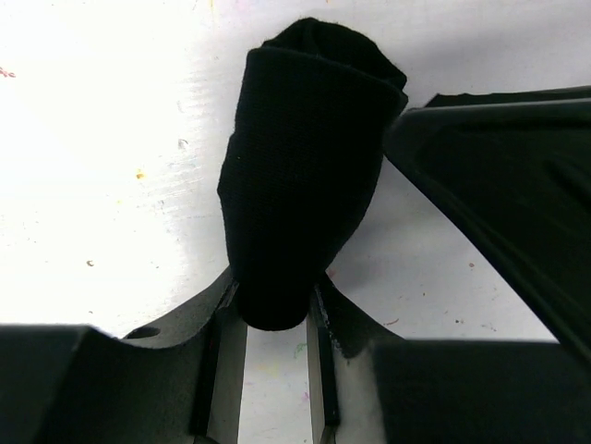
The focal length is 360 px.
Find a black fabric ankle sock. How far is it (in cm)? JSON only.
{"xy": [320, 94], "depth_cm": 9.7}
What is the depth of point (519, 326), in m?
0.195
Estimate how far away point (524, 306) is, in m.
0.192
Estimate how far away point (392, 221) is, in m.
0.167
